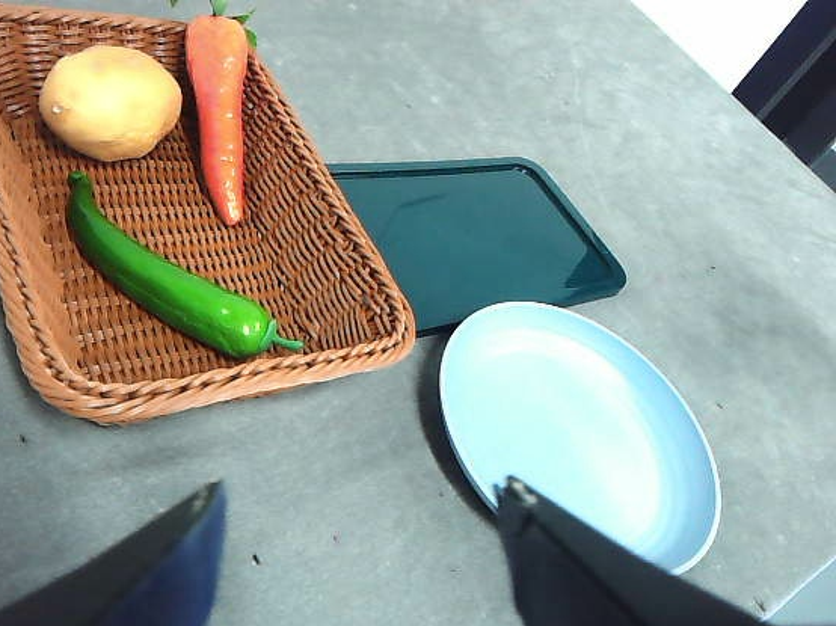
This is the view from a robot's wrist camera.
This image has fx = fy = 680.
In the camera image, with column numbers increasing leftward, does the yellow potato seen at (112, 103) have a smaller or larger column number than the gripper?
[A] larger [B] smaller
A
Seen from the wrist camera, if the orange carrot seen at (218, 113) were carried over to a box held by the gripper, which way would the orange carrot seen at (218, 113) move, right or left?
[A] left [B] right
B
